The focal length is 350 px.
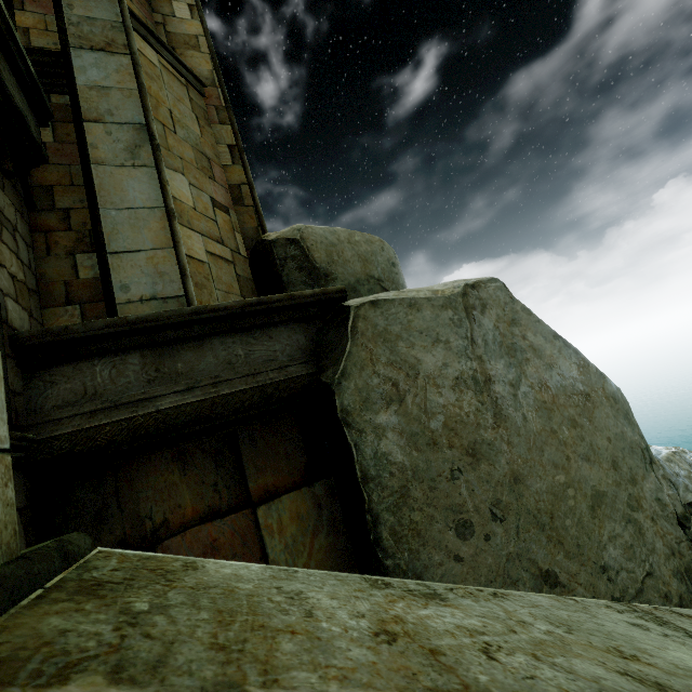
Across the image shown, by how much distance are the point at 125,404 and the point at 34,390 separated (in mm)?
720

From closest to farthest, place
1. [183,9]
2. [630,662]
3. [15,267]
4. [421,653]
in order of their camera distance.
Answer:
1. [421,653]
2. [630,662]
3. [15,267]
4. [183,9]

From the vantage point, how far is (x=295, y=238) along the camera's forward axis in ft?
15.6

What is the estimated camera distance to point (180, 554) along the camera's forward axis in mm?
2879

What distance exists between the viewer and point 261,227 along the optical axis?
222 inches

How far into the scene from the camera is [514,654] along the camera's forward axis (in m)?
0.91

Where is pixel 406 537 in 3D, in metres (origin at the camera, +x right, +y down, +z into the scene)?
(0.51, 1.64, 2.96)

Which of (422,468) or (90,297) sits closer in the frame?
(422,468)

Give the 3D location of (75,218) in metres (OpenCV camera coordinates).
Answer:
(-3.17, -1.49, 4.05)

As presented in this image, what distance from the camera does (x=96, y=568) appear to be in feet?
3.35

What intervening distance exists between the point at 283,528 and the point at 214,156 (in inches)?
222

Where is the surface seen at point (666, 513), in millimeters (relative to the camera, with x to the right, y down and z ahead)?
(3471, 1809, 3746)

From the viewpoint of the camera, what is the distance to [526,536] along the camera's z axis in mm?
3100

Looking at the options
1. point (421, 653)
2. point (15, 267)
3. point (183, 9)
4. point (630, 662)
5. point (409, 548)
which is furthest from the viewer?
point (183, 9)

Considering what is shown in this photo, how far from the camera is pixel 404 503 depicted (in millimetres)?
3045

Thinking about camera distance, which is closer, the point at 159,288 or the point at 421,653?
the point at 421,653

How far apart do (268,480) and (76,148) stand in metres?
4.68

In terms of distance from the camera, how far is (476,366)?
11.4 feet

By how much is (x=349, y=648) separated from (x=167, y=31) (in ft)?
29.6

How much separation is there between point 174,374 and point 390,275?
369 cm

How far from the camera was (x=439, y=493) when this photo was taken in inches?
122

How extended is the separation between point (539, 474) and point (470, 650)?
293cm

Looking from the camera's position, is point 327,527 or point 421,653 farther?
point 327,527
